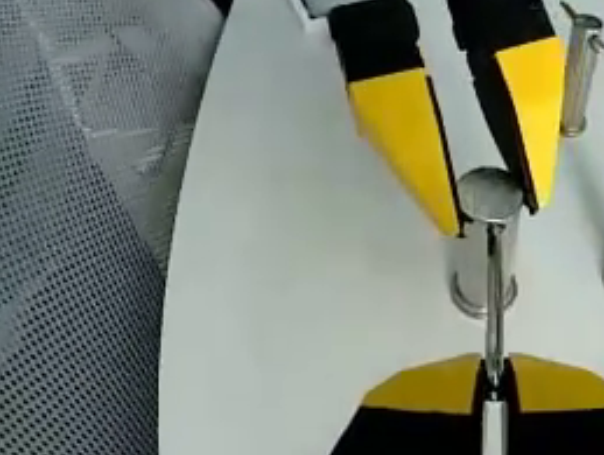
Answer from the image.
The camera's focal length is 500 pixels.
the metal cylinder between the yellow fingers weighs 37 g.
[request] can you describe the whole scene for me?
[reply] a gripper with yellow and black fingers reaches down around a shiny metal cylinder on a white surface, while another gripper at the bottom edge has a thin metal rod between its fingers. a second metal piece stands near the right edge. grey mesh material is visible along the left side.
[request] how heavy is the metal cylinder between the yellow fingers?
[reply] 37 g
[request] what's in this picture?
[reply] yellow and black robot grippers are working with shiny metal parts on a white surface.
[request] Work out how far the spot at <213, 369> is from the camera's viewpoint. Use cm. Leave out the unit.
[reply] 19.5
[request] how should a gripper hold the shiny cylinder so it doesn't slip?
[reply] grip its sides firmly and evenly
